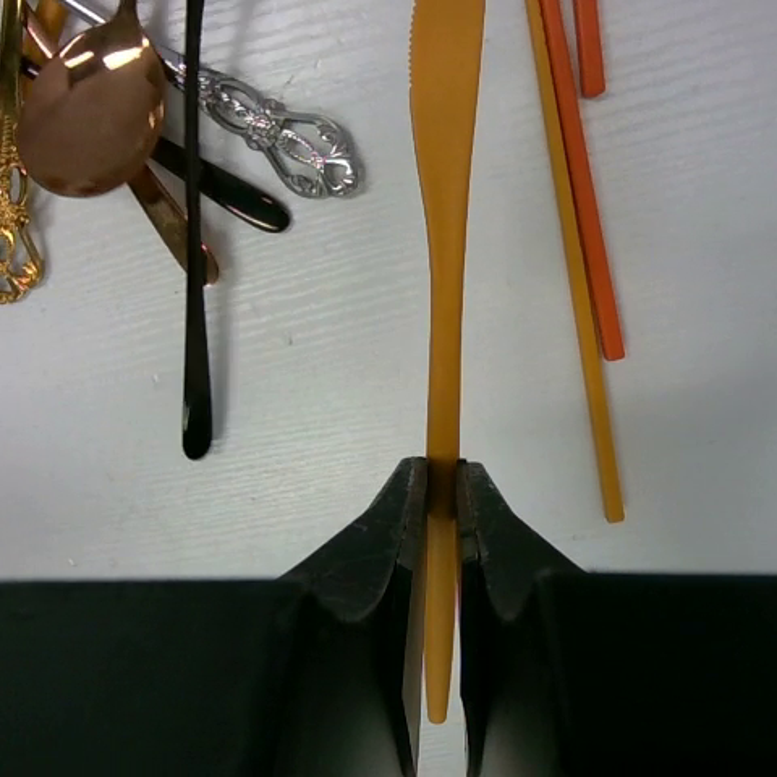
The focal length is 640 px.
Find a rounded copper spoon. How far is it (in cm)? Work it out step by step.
Position in the image: (91, 114)
Edge pixels: (25, 168), (161, 63)
Apparent size = √((161 − 25)² + (168 − 63)²) = 172 px
Actual size ≈ 5.4 cm
Distance from the camera = focal length × actual size ÷ apparent size = 640 × 5.4 ÷ 172 = 20.1 cm
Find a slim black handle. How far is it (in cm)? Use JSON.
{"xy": [195, 243], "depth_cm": 21.3}
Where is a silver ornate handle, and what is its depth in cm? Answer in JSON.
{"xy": [277, 130], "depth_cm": 20.4}
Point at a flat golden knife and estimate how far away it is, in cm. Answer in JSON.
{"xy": [447, 195], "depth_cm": 12.3}
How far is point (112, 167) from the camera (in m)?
0.19
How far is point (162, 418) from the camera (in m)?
0.24
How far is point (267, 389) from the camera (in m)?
0.23
